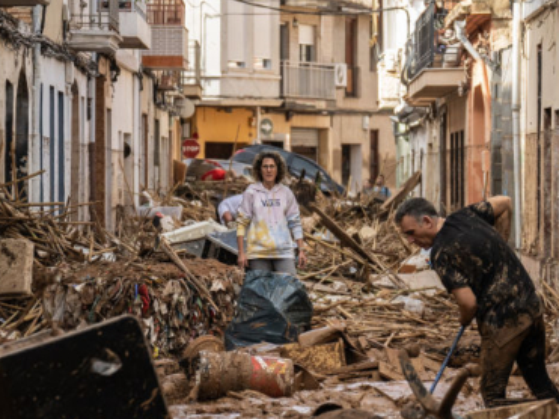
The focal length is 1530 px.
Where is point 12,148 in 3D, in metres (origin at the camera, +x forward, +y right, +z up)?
(18.95, -3.29, 0.75)

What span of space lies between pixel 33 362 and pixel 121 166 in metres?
24.3

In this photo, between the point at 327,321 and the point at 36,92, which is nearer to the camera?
the point at 327,321

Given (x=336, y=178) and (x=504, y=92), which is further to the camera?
(x=336, y=178)

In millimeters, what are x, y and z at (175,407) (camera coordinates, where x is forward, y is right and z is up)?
(11777, -800, -1525)

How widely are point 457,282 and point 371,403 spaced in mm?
2991

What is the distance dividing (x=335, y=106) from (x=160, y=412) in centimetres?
5181

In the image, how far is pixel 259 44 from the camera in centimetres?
5606

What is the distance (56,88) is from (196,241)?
5805mm

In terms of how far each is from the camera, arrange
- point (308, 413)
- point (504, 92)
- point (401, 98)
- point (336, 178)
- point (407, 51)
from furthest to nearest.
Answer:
1. point (336, 178)
2. point (401, 98)
3. point (407, 51)
4. point (504, 92)
5. point (308, 413)

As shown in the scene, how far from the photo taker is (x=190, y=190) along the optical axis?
33.1 metres

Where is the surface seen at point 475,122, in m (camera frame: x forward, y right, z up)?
(30.30, 3.89, 1.72)

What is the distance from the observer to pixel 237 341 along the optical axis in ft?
47.2

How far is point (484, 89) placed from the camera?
93.1 feet

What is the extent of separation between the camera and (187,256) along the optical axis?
55.7 feet

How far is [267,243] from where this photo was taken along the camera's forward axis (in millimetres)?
14759

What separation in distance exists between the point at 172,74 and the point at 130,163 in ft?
33.5

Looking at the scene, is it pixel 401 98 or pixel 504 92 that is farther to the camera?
pixel 401 98

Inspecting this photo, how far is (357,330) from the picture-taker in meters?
16.0

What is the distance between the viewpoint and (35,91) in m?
20.6

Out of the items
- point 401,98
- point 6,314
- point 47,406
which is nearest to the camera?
point 47,406

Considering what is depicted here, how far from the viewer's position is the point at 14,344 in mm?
7751

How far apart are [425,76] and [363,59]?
1159 inches
